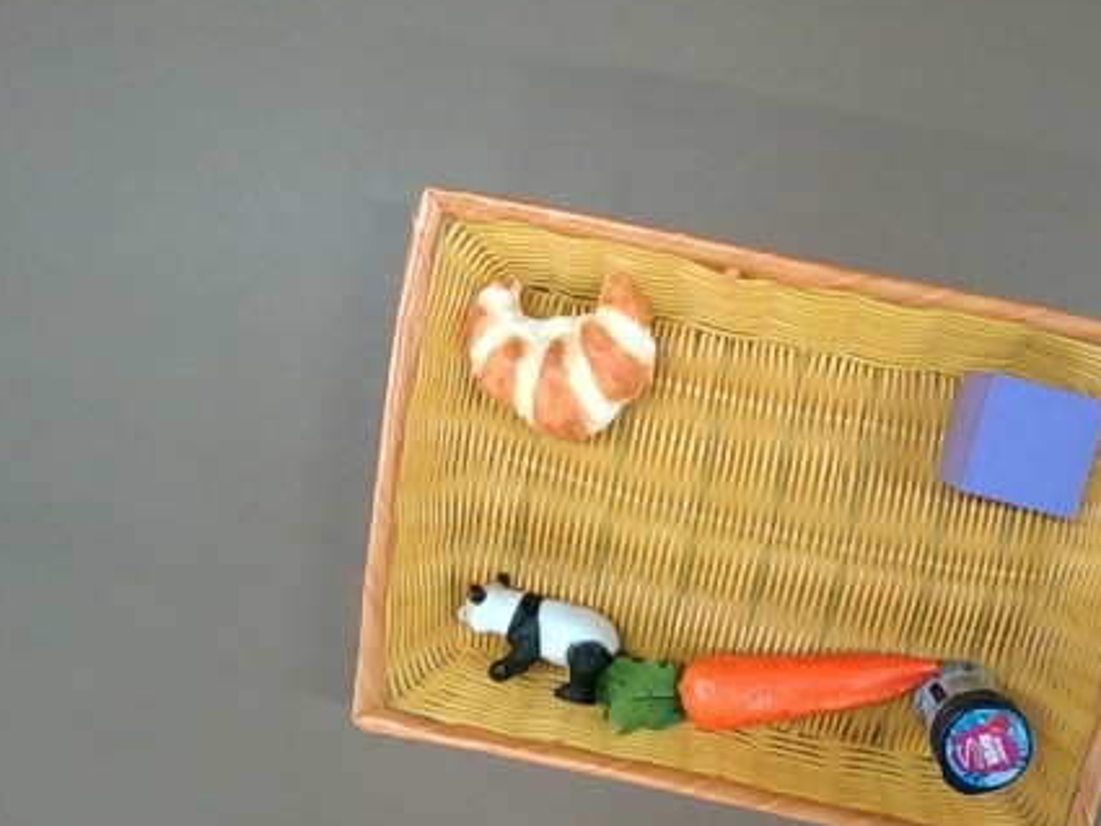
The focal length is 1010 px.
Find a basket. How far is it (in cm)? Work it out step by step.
Position in the image: (760, 508)
Edge pixels: (702, 796), (811, 266)
Apparent size = √((811 - 702)² + (796 - 266)²) = 541 px
Real size ≈ 27.8 cm
Distance from the camera = focal length × real size / apparent size = 1010 × 27.8 / 541 = 51.9 cm
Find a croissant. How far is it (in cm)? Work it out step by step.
Position in the image: (566, 368)
Edge pixels: (473, 361), (654, 353)
Apparent size = √((654 - 473)² + (361 - 353)²) = 181 px
Real size ≈ 9.6 cm
Distance from the camera = focal length × real size / apparent size = 1010 × 9.6 / 181 = 53.6 cm
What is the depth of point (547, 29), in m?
0.55
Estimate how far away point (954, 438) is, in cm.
54.1
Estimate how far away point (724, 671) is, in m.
0.55
